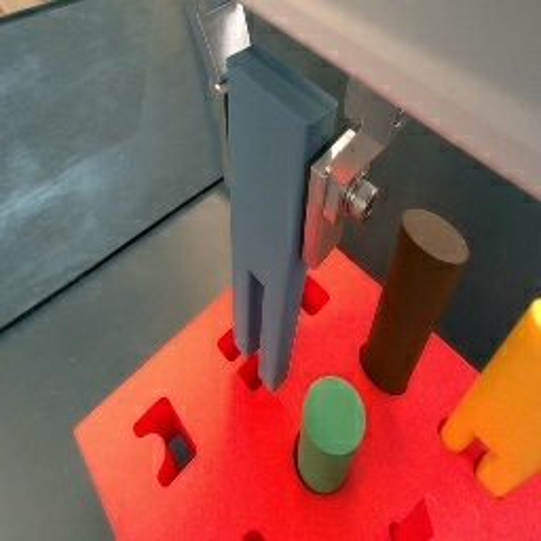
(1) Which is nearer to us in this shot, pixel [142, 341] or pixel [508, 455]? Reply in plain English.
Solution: Pixel [508, 455] is the nearer one.
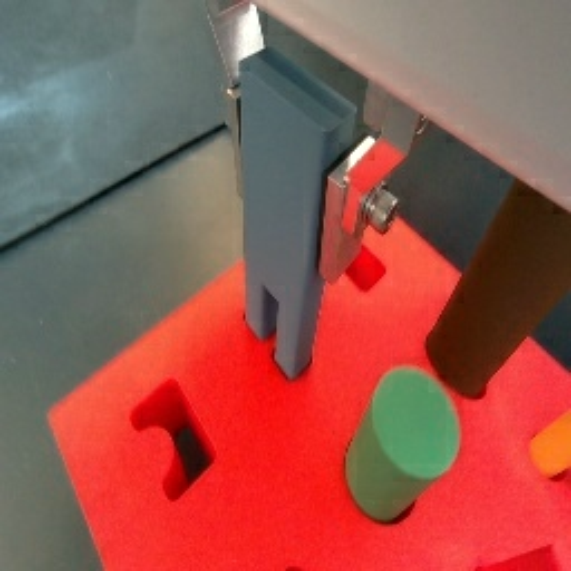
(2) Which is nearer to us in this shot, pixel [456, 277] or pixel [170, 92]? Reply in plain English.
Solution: Pixel [456, 277] is the nearer one.
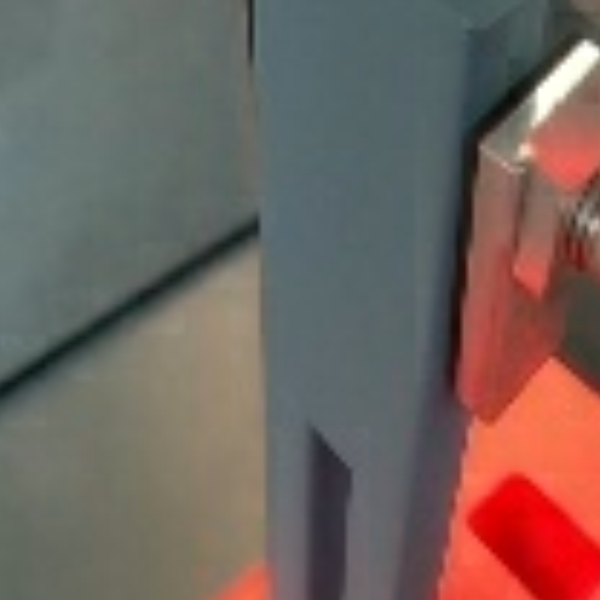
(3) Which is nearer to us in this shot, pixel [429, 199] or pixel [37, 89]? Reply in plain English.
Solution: Pixel [429, 199] is the nearer one.
